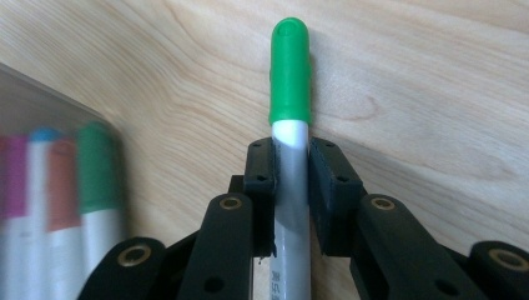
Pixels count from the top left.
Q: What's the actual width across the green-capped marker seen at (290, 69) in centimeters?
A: about 1.5cm
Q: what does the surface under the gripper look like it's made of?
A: it looks like light wood or a wood-grain laminate.
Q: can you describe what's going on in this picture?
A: a black two-fingered gripper is closed around a white marker with a green cap, over a pale wood-grain surface. off to the left there's a greyish container holding several more white markers with different coloured caps.
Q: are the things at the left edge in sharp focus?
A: no, they're pretty blurry
